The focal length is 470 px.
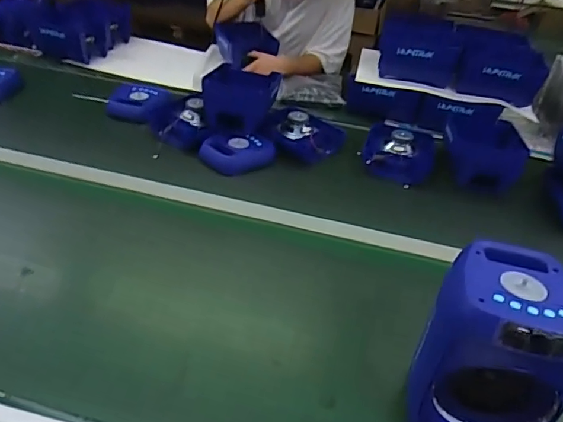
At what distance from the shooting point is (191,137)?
1.24 m

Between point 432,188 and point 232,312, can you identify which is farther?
point 432,188

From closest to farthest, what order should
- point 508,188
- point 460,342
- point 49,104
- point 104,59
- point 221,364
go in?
point 460,342 < point 221,364 < point 508,188 < point 49,104 < point 104,59

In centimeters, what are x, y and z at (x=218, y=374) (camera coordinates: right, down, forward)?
(-12.0, 31.1, 89.2)

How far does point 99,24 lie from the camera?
1.73m

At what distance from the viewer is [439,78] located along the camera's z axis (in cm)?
141.0

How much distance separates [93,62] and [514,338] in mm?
1625

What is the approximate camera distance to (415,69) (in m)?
1.41

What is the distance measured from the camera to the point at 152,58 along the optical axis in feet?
6.05

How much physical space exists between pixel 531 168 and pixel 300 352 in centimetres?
74.7

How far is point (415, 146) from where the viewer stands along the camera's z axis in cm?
127.2

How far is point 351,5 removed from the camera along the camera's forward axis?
1.67m

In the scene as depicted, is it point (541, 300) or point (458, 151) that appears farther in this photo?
point (458, 151)

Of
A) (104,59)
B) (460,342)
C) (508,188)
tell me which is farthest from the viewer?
(104,59)

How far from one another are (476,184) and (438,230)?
15.2 centimetres

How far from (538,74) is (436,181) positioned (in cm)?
49.1

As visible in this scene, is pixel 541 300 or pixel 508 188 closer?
pixel 541 300

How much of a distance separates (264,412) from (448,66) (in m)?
1.09

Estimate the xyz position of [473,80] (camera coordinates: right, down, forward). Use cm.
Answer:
(57.3, -39.1, 140.2)

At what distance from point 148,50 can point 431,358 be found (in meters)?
1.68

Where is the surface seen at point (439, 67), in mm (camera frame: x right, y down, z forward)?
(470, -428, 1397)

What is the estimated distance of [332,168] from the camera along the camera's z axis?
4.123ft

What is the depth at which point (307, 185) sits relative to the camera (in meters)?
1.27
